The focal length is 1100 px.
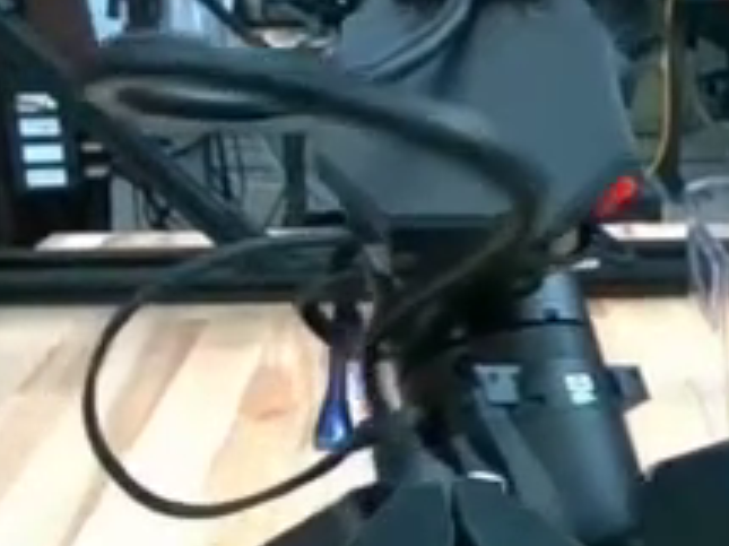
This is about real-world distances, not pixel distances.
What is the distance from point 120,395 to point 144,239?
0.257m

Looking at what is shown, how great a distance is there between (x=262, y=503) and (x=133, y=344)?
0.232 meters

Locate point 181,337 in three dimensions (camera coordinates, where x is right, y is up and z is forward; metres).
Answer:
(-0.116, -0.042, 0.700)

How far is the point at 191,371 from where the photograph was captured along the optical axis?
0.643m

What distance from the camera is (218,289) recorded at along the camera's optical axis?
0.771 meters

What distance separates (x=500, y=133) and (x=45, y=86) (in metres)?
0.597

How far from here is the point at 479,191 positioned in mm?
226

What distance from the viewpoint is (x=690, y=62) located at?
3691 millimetres

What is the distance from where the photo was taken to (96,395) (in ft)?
2.022

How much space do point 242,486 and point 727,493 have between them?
12.83 inches

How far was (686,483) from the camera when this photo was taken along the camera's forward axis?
22.2 centimetres

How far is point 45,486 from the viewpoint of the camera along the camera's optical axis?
516 millimetres

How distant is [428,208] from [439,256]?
18 millimetres

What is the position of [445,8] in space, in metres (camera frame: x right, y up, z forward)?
(0.017, 0.056, 0.239)

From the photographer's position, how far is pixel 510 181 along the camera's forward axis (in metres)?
0.220

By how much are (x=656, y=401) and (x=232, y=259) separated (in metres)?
0.318

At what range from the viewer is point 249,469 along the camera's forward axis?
52.1 centimetres

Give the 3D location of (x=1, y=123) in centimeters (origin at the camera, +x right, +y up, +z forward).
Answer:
(-26.4, 10.7, 81.4)
